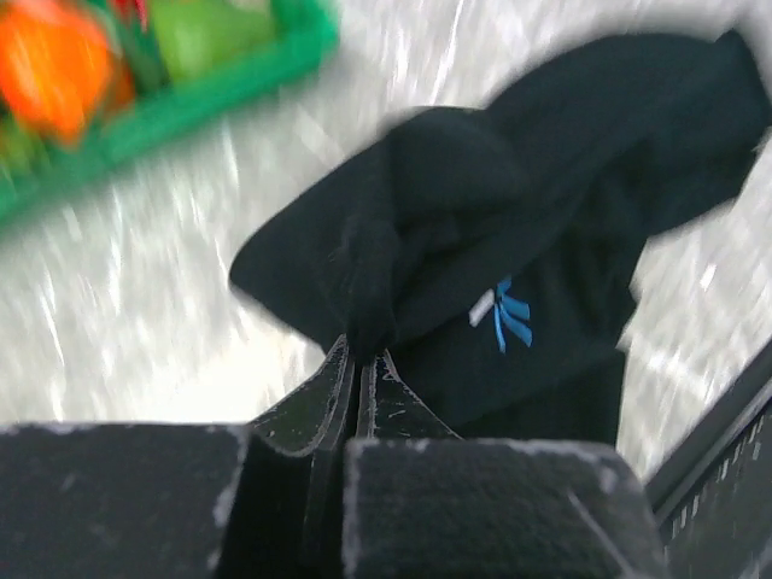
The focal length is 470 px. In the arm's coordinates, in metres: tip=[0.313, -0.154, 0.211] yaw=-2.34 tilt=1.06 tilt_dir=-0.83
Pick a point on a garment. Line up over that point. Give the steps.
Garment: at (532, 198)
Spot straight below the gripper: (347, 363)
Error right in the image ~ 0.122 m
Error up in the image ~ 0.113 m
Image right, in the arm's axes = (cos(yaw), sin(yaw)) = (cos(-2.34), sin(-2.34)) = (-0.696, -0.718)
Image up, in the arm's axes = (-sin(yaw), cos(yaw)) = (0.718, -0.696)
Move = error right * image right + error up * image up = 0.122 * (-0.696, -0.718) + 0.113 * (0.718, -0.696) = (-0.004, -0.166) m
Target = tip + move = (0.313, -0.154) + (-0.004, -0.166) = (0.309, -0.320) m
Length of the move = sqrt((-0.004)**2 + (-0.166)**2) = 0.166 m
Lined up to begin with (within 0.02 m)? 0.166 >= 0.02, so no
